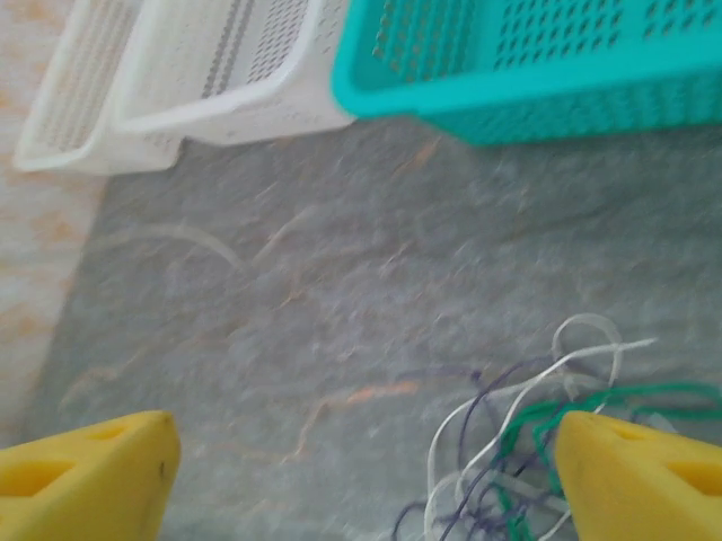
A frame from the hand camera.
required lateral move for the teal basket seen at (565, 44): right
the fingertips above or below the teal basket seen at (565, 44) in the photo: below
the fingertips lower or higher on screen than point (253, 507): higher
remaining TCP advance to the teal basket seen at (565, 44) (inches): 9.7
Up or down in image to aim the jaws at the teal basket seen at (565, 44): up
